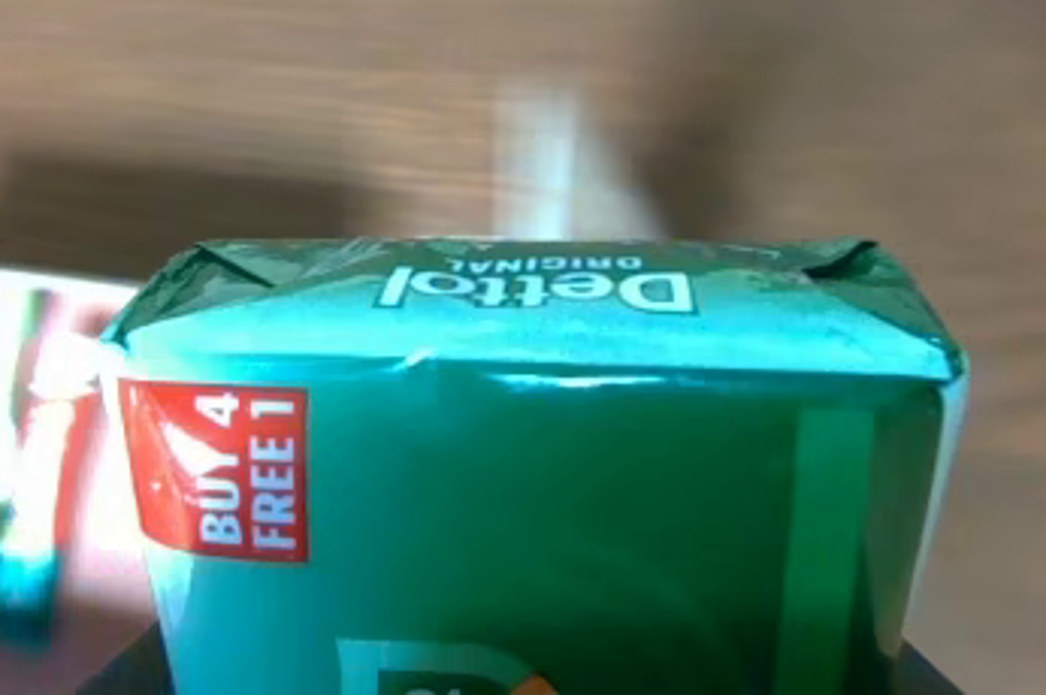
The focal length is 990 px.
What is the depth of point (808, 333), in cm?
6.1
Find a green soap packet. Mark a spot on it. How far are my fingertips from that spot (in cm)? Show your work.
Where the fingertips would meet: pixel (523, 652), depth: about 9.5 cm
Green soap packet: pixel (539, 472), depth: about 6.1 cm
Ahead = object depth - fingertip depth = 6.1 - 9.5 = -3.4 cm
Right of the fingertips: about 0.1 cm
Down from the fingertips: about -2.4 cm
Distance = sqrt(ahead^2 + right^2 + down^2) = sqrt((-3.4)^2 + 0.1^2 + (-2.4)^2) = 4.2 cm
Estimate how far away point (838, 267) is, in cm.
7.2
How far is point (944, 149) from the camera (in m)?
0.377
